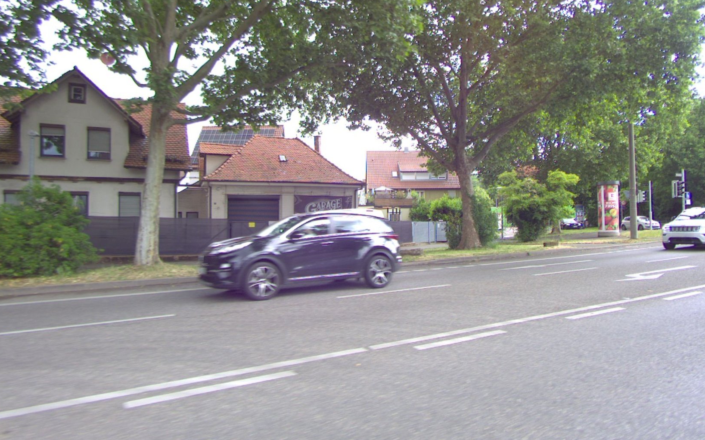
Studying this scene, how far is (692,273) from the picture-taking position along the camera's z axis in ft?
34.1

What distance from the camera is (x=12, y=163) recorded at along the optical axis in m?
15.9

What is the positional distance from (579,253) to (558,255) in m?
0.98

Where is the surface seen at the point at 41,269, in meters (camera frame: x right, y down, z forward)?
(-7.83, 1.18, 10.42)

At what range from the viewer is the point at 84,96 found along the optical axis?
16.9 meters

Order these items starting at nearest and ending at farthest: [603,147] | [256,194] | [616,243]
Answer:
1. [616,243]
2. [256,194]
3. [603,147]

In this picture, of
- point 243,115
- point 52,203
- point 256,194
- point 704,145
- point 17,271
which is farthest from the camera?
point 704,145

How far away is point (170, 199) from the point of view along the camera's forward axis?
18.5 meters

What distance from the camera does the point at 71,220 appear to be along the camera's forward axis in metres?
11.7

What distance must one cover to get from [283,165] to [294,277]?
64.9 feet

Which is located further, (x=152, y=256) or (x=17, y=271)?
(x=152, y=256)

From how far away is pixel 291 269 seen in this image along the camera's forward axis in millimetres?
8251

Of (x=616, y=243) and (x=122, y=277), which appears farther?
(x=616, y=243)

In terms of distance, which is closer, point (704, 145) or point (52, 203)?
point (52, 203)

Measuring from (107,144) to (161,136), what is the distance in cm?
689

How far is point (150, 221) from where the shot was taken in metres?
12.2

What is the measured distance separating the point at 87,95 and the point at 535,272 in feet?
58.3

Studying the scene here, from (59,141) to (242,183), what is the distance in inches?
371

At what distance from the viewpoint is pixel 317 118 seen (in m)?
26.1

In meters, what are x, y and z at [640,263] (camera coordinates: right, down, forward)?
(8.24, 1.19, 12.52)

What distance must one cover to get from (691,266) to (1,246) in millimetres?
17500

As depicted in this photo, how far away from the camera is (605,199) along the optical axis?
34.0 m

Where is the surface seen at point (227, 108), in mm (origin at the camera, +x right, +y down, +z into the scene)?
(-4730, -4035, 15701)
